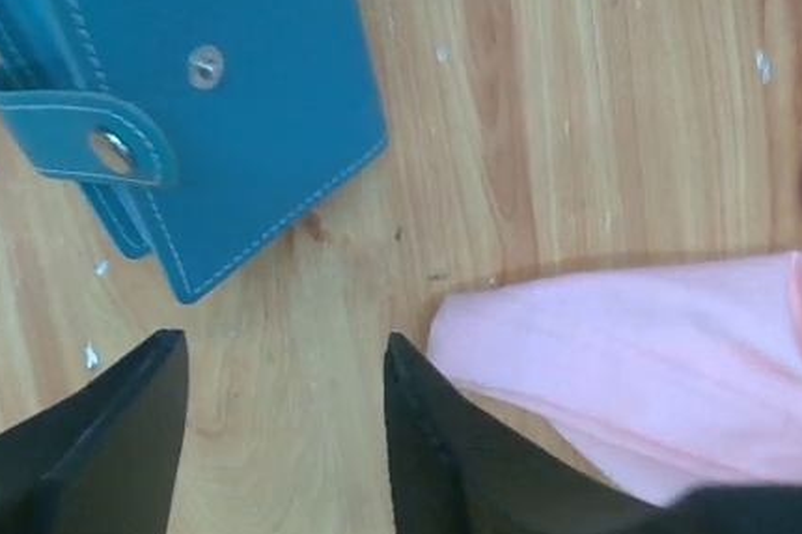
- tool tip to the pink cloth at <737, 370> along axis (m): 0.054
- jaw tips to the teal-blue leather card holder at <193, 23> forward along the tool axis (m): 0.048
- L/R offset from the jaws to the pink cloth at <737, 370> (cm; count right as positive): 14.3
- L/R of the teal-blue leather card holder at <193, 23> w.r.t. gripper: left
